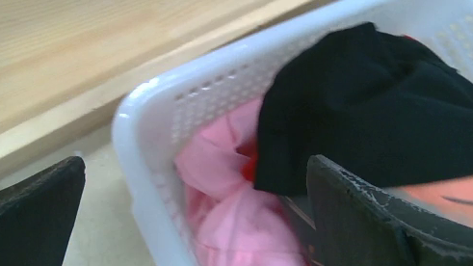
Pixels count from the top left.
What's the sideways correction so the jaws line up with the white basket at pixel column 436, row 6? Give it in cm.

right: 21.8

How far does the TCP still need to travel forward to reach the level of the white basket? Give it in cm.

21.9

